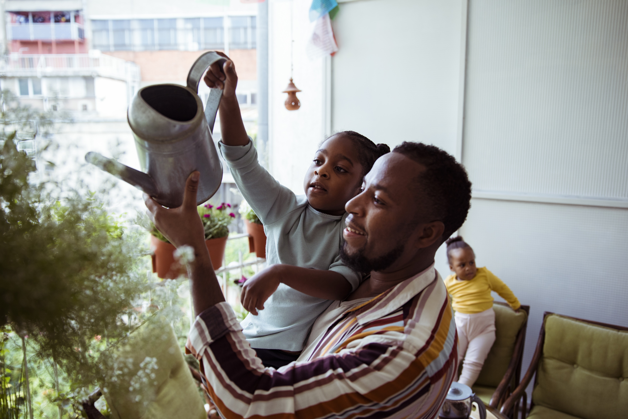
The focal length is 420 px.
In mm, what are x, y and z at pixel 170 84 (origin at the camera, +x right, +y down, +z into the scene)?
(-235, -205, 686)

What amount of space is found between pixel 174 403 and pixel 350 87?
256 centimetres

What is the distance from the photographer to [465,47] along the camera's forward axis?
2.88m

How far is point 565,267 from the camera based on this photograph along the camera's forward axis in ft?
9.05

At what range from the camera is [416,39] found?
3.09 meters

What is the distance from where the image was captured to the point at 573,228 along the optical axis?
2711 millimetres

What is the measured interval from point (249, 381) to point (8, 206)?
0.45 m

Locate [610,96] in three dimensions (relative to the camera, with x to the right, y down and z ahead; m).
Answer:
(1.79, -0.68, 2.54)

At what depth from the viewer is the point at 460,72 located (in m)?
2.91

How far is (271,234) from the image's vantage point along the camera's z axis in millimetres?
1144

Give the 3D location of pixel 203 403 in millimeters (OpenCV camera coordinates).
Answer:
(-537, 940, 2043)

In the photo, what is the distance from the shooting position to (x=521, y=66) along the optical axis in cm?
275

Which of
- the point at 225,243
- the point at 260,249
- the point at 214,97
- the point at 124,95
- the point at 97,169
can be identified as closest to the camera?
the point at 97,169

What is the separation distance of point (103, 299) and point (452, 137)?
2.87m

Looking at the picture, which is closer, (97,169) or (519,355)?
(97,169)

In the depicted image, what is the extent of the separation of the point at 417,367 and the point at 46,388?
60 cm

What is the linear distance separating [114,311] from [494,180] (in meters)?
2.81

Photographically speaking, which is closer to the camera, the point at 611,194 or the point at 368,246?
the point at 368,246

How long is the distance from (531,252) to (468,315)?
64cm

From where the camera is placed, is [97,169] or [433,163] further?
[433,163]

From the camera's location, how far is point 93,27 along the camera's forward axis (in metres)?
3.38

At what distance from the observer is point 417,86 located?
3123 mm

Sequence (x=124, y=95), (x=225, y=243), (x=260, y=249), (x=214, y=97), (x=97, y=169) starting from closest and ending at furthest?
1. (x=97, y=169)
2. (x=214, y=97)
3. (x=124, y=95)
4. (x=225, y=243)
5. (x=260, y=249)
